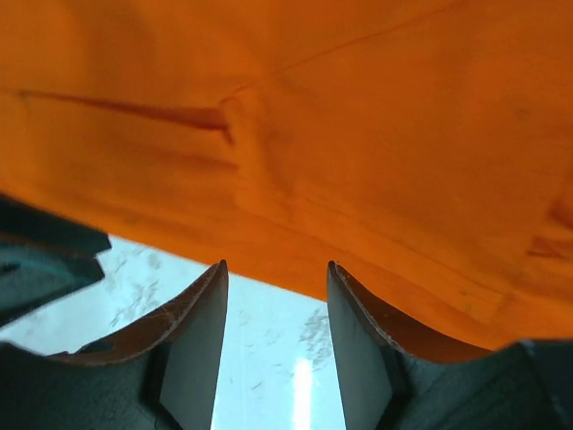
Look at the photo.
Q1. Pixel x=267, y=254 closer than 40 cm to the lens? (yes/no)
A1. yes

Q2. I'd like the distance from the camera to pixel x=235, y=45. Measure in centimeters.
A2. 22.2

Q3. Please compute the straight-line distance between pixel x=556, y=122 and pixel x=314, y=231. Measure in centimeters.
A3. 13.4

